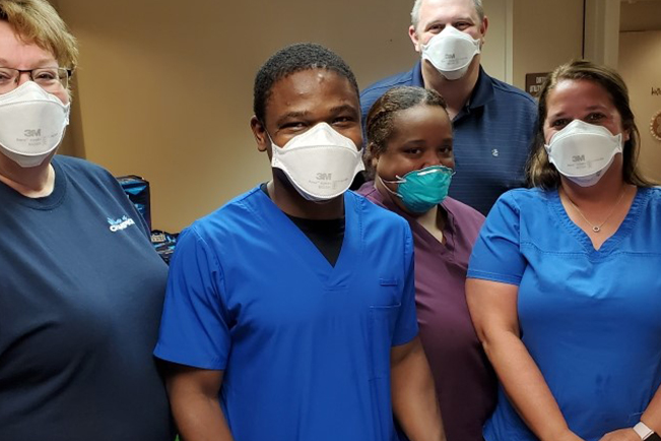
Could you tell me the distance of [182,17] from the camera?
3.01m

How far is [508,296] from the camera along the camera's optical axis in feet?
4.13

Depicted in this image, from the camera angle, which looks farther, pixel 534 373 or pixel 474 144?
pixel 474 144

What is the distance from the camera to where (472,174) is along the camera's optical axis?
170cm

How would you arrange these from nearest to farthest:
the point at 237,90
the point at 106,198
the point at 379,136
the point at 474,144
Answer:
the point at 106,198
the point at 379,136
the point at 474,144
the point at 237,90

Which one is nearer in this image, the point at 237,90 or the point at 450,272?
the point at 450,272

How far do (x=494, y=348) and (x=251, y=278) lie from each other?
0.54m

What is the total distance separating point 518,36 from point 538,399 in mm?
2968

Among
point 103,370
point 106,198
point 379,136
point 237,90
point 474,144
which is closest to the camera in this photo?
point 103,370

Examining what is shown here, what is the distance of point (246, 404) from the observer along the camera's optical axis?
102cm

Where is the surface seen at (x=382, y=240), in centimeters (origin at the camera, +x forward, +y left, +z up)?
(114, -10, -4)

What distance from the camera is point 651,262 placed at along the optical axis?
4.00 ft

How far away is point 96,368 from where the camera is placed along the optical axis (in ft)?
3.25

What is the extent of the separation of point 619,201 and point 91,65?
2759 millimetres

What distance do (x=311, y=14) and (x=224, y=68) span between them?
1.65 ft

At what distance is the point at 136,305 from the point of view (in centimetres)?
107

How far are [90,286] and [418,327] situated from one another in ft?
2.03

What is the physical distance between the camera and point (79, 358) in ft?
3.17

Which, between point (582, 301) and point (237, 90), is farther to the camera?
point (237, 90)

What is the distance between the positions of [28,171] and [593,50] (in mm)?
3877

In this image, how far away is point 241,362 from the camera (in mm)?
1023

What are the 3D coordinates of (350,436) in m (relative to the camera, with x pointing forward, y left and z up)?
(1.03, -0.03, -0.36)

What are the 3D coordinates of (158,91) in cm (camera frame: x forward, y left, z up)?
(313, 87, 65)
